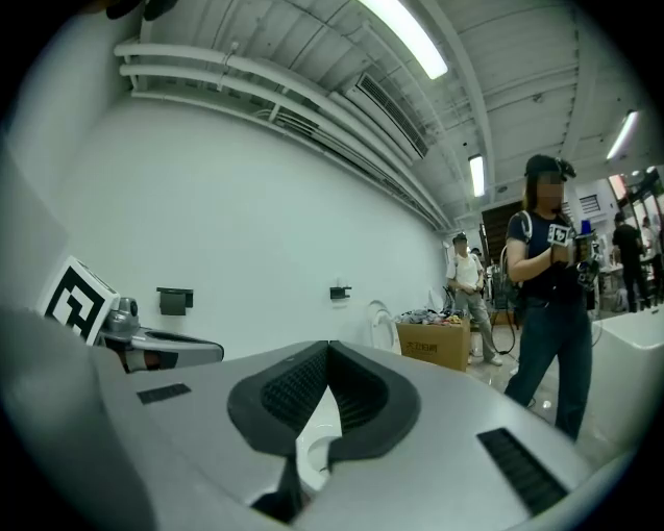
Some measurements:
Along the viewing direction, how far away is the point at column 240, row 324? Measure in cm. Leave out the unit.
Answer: 82.1
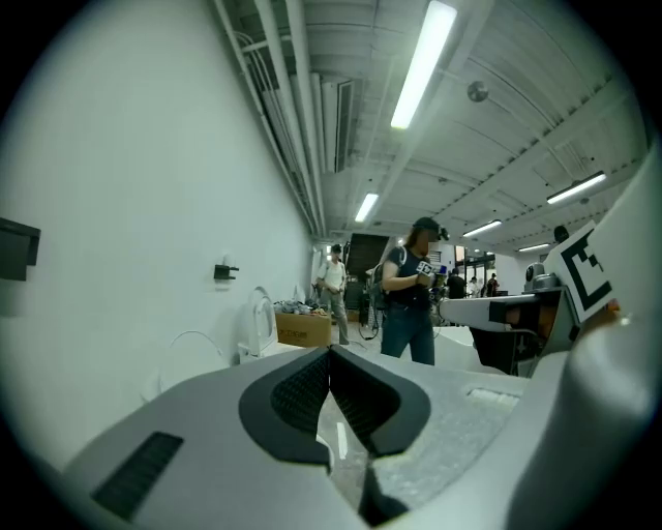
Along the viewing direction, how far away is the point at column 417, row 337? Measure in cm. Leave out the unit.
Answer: 103.3
